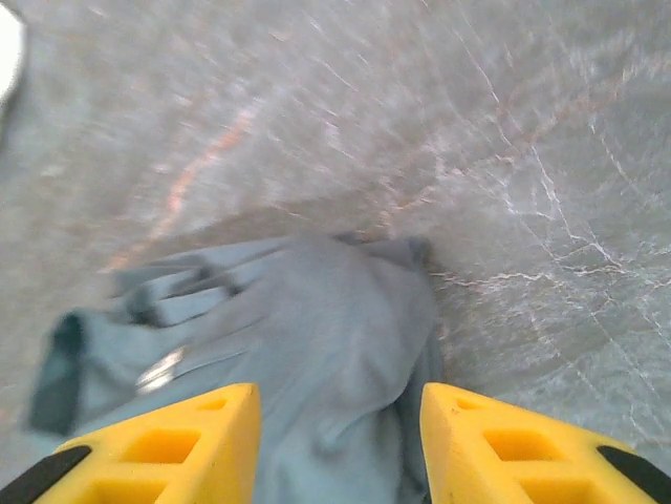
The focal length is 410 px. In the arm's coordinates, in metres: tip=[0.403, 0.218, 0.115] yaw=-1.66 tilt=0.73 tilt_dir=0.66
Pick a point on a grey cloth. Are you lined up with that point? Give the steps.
Grey cloth: at (322, 320)
Going straight down, the gripper lands at: (462, 340)
Gap right in the image ≈ -0.043 m
Gap up in the image ≈ 0.010 m
Image right, in the arm's axes = (cos(yaw), sin(yaw)) = (cos(-1.66), sin(-1.66)) = (-0.089, -0.996)
Image up, in the arm's axes = (-sin(yaw), cos(yaw)) = (0.996, -0.089)
Move = gap right × image right + gap up × image up = -0.043 × (-0.089, -0.996) + 0.010 × (0.996, -0.089) = (0.014, 0.042) m
Target = tip + move = (0.403, 0.218) + (0.014, 0.042) = (0.417, 0.260) m
Distance to move = √(0.014² + 0.042²) = 0.044 m
Lined up (within 0.02 m)? 0.044 ≥ 0.02, so no
